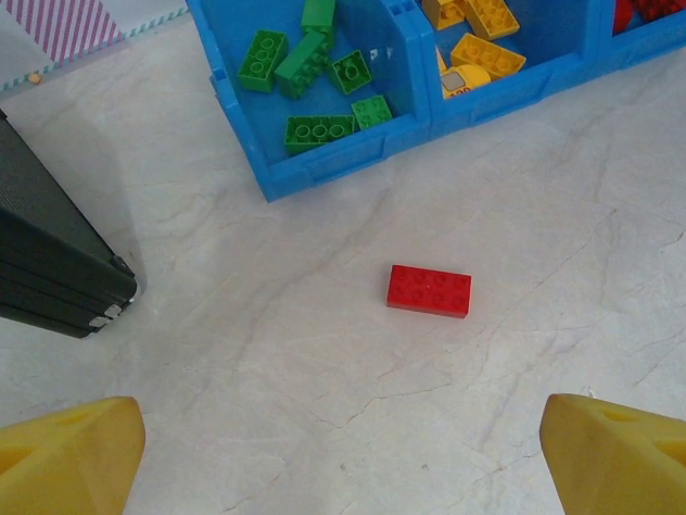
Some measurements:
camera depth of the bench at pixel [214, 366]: 13.8 in
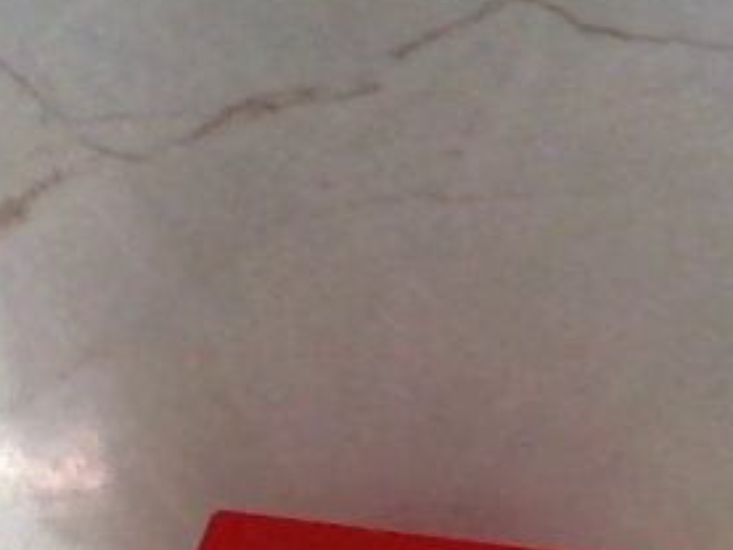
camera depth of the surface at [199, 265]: 3.6 in
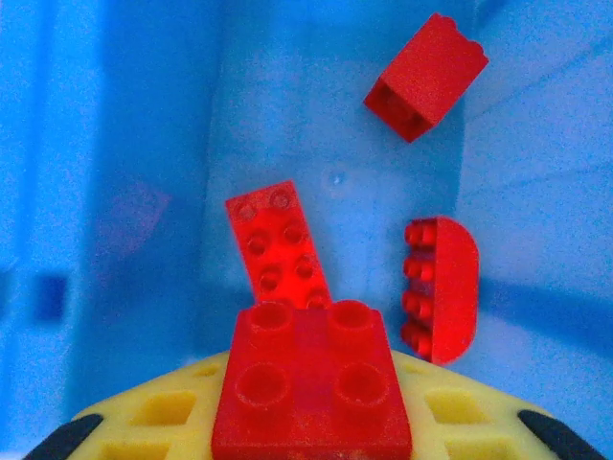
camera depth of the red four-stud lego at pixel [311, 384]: 2.6 in
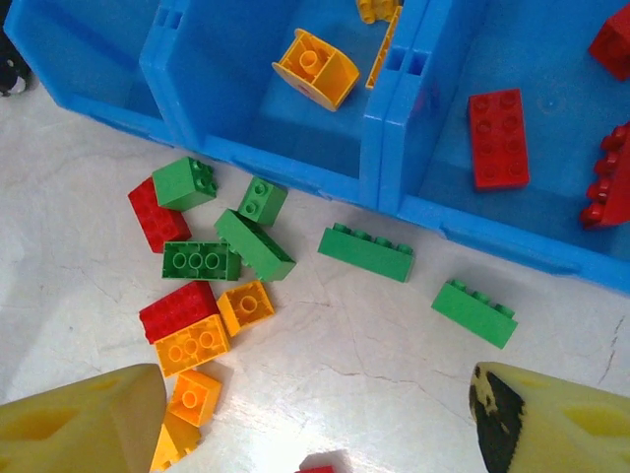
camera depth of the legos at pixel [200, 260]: 12.9 in
